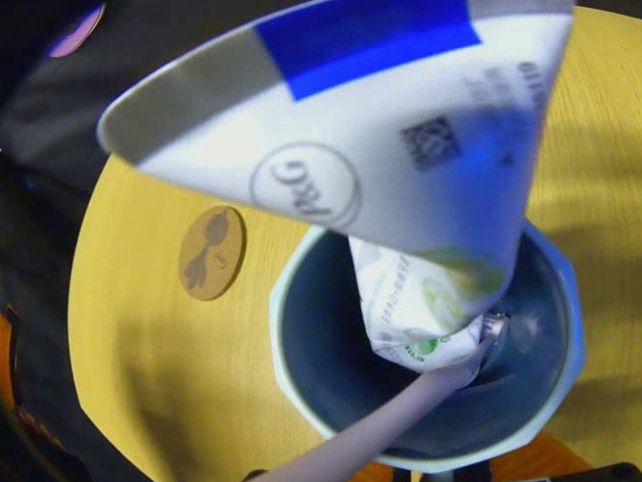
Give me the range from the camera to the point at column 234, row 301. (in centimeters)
23.8 centimeters
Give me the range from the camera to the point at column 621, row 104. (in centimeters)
13.2 centimeters
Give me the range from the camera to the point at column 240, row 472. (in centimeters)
20.3 centimeters
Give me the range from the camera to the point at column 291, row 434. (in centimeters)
18.6 centimeters
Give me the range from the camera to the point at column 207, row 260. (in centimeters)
26.2 centimeters
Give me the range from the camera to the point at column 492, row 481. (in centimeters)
5.2 centimeters
